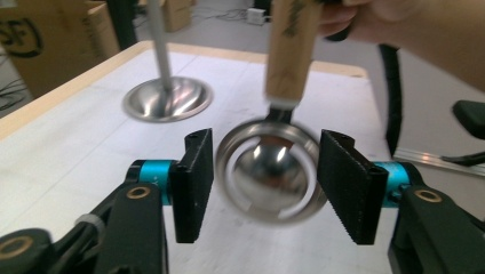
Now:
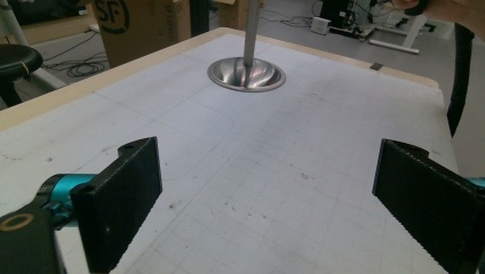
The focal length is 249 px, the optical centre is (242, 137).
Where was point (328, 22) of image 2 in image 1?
[263, 12]
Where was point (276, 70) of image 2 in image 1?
[202, 88]
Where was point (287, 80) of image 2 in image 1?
[215, 98]
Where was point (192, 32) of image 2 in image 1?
[120, 45]
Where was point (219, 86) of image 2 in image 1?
[137, 121]
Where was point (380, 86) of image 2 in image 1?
[311, 86]
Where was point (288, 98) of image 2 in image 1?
[217, 121]
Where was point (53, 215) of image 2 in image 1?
on the gripper
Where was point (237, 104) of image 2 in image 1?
[158, 141]
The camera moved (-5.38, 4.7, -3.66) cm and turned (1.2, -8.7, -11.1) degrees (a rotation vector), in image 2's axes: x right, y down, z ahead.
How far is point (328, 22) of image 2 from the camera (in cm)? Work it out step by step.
Same point in image 1: (263, 12)
Lens distortion: small
With the camera's turn undone = (263, 12) rotated by (-1.2, 8.7, 11.1) degrees = (325, 25)
Parallax in x = 325 - 328 = -3 px, too small to triangulate
Depth ≈ 285.6 cm
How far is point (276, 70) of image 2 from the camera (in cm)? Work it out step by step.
Same point in image 1: (202, 88)
Lens distortion: small
With the camera's turn undone = (202, 88) rotated by (-1.2, 8.7, 11.1) degrees = (249, 91)
Parallax in x = 249 - 276 = -27 px
Pixels from centre = 249 - 242 = 7 px
Depth = (focal length * move right - pixels from centre * move ahead) / parallax = (249 * (-5.38) - 7 * (-3.66)) / (-27) = (-1339.62 - (-25.62)) / (-27) = -1314 / (-27) = 48.7 cm
